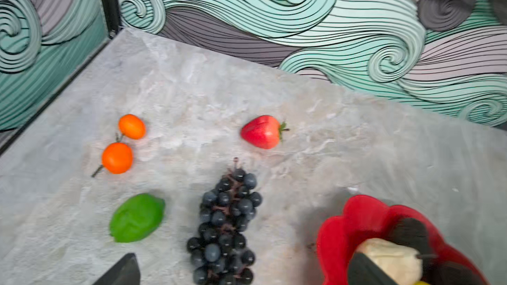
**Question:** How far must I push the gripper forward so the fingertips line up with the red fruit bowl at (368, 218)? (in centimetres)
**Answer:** approx. 19.7 centimetres

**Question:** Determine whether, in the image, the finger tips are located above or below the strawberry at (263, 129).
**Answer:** below

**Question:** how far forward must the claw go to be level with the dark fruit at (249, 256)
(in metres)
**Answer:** approx. 0.140 metres

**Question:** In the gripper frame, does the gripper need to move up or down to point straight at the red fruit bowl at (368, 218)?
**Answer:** down

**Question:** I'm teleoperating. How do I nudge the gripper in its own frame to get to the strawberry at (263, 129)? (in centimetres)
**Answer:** right: 3.4 centimetres / down: 10.4 centimetres / forward: 30.5 centimetres

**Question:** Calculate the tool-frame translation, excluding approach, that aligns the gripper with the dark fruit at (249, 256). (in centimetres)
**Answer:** right: 0.7 centimetres / down: 19.2 centimetres

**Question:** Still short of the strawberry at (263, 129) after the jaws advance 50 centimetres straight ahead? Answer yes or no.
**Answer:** no

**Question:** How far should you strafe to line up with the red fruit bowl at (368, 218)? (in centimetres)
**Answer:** right: 19.0 centimetres

